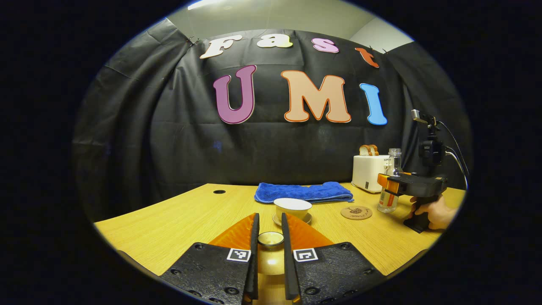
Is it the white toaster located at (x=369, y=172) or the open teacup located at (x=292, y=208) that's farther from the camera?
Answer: white toaster
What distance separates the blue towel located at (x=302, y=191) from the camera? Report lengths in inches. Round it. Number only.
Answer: 17
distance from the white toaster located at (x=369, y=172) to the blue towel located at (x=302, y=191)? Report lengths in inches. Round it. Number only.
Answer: 11
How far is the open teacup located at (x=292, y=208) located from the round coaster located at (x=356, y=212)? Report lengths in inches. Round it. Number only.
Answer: 8
